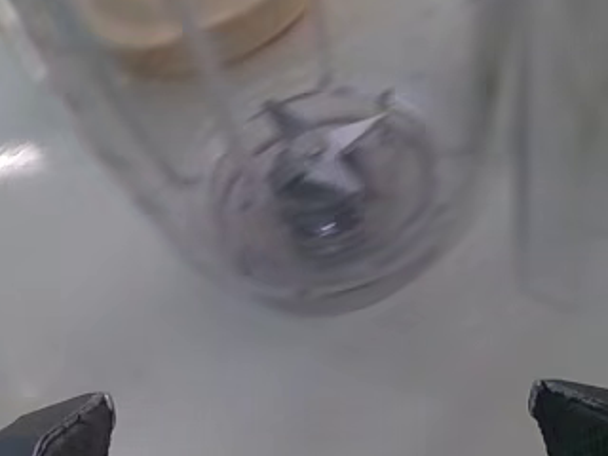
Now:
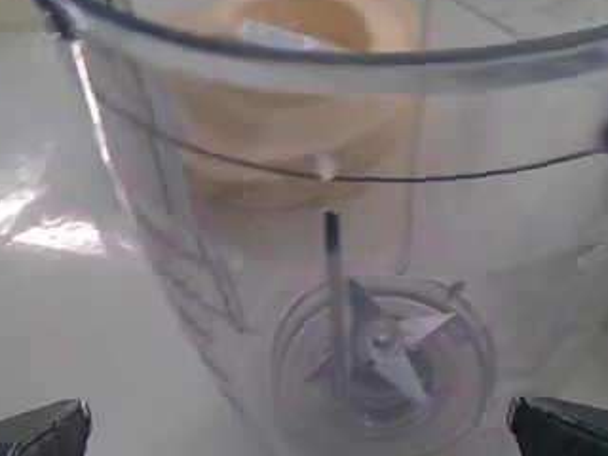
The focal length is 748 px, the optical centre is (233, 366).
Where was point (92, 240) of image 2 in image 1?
[34, 157]
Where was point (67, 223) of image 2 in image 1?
[8, 149]
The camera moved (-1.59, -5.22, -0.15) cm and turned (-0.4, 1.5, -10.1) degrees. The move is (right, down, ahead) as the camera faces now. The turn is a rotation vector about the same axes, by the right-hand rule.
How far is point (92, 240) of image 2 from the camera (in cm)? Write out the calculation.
Match in image 1: (34, 157)
Lens distortion: small
Corrected for the turn = (34, 157) rotated by (0.4, -1.5, 10.1) degrees = (53, 116)
Disparity in y = 116 - 240 = -124 px
Pixels from centre = 116 - 366 = -250 px
Depth = (focal length * move down - pixels from centre * move ahead) / disparity = (748 * (-5.22) - (-250) * (-0.15)) / (-124) = (-3904.56 - 37.5) / (-124) = -3942.06 / (-124) = 31.8 cm
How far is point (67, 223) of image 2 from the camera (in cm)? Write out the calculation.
Match in image 1: (8, 149)
Lens distortion: small
Corrected for the turn = (8, 149) rotated by (0.4, -1.5, 10.1) degrees = (29, 103)
Disparity in y = 103 - 223 = -120 px
Pixels from centre = 103 - 366 = -263 px
Depth = (focal length * move down - pixels from centre * move ahead) / disparity = (748 * (-5.22) - (-263) * (-0.15)) / (-120) = (-3904.56 - 39.45) / (-120) = -3944.01 / (-120) = 32.9 cm
